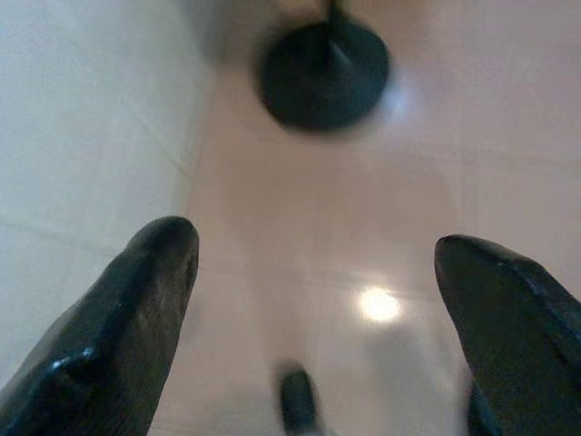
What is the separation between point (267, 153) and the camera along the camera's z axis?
77.6cm

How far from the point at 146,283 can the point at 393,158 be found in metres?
0.751

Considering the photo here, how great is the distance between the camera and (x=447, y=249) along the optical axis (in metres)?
0.098

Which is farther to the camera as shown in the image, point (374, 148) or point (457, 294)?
point (374, 148)

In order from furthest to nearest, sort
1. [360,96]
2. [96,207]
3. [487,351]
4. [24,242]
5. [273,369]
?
[360,96] > [273,369] > [96,207] > [24,242] > [487,351]

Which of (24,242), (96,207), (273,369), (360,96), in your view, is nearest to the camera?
(24,242)

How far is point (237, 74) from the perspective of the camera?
80.9cm

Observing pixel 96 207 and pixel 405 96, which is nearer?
pixel 96 207

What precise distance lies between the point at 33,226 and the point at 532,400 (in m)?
0.405

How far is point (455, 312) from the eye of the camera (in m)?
0.093

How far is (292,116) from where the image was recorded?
771mm

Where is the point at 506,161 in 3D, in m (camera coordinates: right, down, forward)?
(0.442, -0.118, 0.763)

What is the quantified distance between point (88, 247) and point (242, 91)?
50.0cm

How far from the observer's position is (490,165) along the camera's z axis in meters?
0.759

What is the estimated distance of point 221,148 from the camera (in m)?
0.776

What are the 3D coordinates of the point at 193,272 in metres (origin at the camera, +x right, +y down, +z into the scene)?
(-0.027, 0.014, 0.100)

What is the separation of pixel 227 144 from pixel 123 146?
31.7 cm

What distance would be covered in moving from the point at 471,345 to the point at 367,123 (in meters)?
0.745

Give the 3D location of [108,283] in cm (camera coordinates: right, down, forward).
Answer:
(-3.3, 1.2, 6.6)

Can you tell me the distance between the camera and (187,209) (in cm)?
74.0

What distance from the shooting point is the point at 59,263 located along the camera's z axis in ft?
1.276

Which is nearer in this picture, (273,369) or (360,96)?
(273,369)
